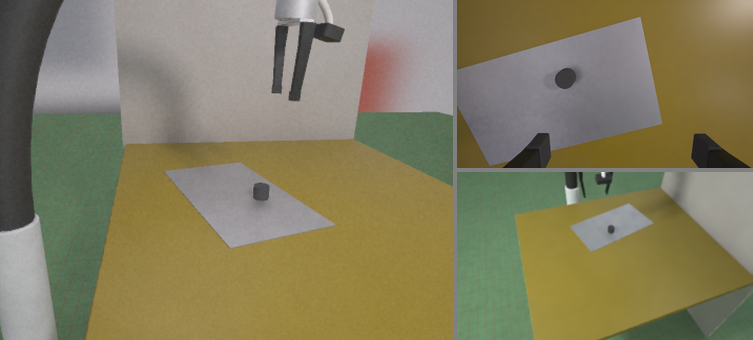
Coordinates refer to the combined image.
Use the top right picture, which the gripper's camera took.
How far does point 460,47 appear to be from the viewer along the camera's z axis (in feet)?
1.078

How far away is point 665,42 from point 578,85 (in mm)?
190

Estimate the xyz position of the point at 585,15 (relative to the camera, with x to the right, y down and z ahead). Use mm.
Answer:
(-37, -126, 314)

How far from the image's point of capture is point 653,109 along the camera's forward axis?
36.0 centimetres

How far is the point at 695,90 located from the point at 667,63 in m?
0.084

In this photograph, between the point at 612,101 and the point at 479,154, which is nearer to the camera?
the point at 612,101

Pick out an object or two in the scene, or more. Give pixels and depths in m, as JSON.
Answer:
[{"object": "cap", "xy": [565, 78], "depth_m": 0.312}]

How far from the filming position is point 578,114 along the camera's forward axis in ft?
1.192

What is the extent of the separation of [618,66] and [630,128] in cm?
14.1

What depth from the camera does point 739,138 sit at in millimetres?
381

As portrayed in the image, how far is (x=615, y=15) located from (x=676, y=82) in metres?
0.180

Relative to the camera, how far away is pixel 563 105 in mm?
358

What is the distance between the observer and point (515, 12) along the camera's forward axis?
312 mm

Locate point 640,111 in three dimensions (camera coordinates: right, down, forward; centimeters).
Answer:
(7.6, 5.8, 36.1)

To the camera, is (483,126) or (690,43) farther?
(483,126)

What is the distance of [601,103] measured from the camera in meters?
0.357

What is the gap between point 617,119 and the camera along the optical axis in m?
0.366
